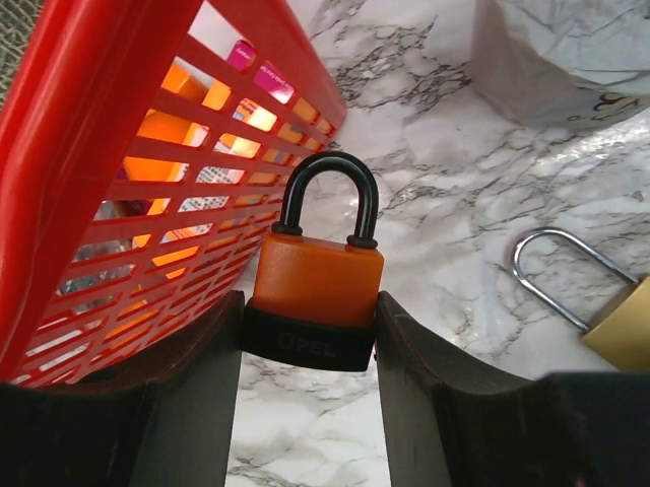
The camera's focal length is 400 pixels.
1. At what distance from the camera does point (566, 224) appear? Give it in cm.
25.9 cm
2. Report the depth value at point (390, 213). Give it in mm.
295 mm
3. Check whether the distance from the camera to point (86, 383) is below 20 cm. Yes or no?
Yes
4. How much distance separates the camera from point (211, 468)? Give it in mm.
96 mm
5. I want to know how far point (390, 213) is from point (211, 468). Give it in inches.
8.9 in
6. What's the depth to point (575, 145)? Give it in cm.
25.2 cm
